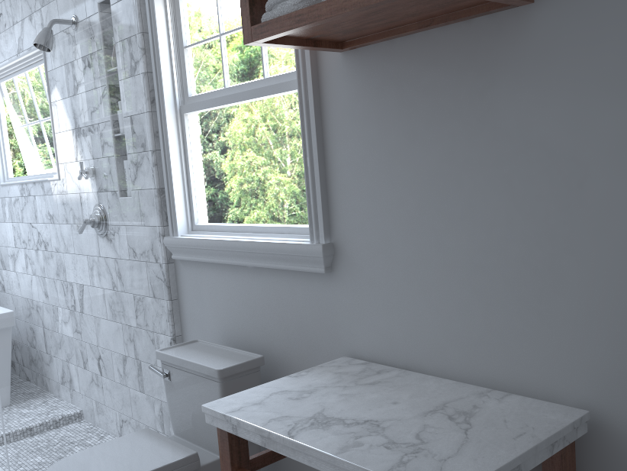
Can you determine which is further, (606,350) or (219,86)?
(219,86)

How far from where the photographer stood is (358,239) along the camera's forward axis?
2.08 meters

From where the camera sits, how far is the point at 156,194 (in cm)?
291

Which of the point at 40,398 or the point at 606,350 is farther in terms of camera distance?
the point at 40,398

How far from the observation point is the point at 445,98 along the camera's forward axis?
5.80 feet

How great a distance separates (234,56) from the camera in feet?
47.8

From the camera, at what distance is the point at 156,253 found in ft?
18.3

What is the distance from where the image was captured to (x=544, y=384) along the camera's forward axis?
1.65m

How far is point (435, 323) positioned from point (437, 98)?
0.62 meters

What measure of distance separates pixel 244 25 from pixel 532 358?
3.70 ft

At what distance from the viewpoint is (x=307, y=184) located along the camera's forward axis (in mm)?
2191

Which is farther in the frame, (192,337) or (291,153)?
(291,153)

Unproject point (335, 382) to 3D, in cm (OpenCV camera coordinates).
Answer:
(6, 42, 191)

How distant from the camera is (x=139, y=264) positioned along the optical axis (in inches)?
218

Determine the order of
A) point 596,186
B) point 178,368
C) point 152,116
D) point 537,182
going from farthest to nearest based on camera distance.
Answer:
point 152,116, point 178,368, point 537,182, point 596,186

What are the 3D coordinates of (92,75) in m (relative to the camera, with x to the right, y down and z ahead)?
(-2.01, -1.46, 6.22)

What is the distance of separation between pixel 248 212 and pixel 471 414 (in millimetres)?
12746

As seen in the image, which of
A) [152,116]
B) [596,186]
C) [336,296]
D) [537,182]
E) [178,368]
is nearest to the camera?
[596,186]

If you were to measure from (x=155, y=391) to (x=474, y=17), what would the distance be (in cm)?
438

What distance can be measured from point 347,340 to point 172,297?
1066 mm

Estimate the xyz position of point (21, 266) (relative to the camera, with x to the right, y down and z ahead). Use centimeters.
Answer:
(-258, 28, 606)

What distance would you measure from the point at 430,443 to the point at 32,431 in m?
4.52

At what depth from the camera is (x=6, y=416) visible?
5251mm
